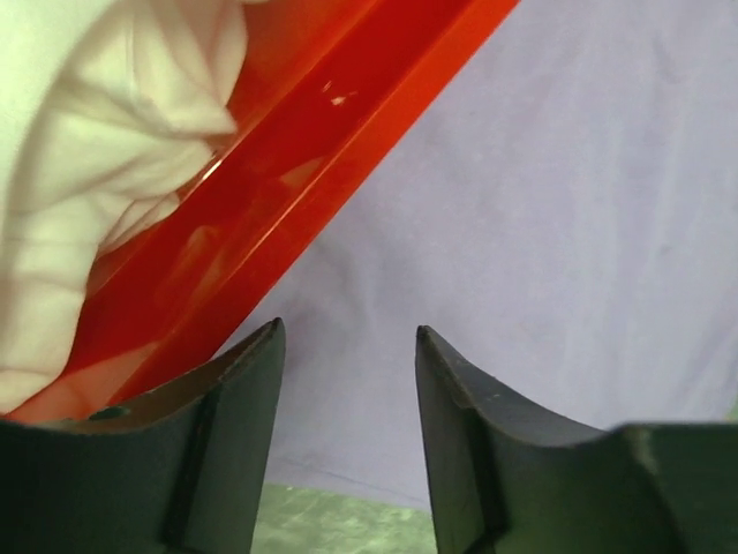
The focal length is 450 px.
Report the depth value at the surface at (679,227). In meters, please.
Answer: About 0.387 meters from the camera.
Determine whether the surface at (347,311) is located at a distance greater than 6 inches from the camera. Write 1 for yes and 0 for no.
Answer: 1
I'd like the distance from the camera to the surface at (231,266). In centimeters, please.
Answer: About 12.1 centimeters.
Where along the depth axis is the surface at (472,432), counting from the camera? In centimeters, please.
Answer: Estimated at 7.0 centimeters.
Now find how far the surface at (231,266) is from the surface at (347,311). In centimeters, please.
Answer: 11.7 centimeters
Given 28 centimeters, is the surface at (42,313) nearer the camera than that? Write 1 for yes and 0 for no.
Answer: 1
